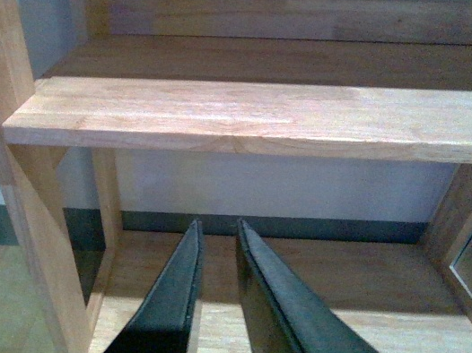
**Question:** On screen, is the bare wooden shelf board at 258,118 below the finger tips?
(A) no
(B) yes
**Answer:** (A)

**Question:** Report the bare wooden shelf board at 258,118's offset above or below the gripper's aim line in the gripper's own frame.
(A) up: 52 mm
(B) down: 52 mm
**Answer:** (B)

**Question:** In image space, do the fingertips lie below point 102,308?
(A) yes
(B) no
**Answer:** (B)

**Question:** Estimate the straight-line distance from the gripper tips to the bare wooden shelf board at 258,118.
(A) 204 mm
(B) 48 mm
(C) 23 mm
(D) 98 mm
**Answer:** (A)

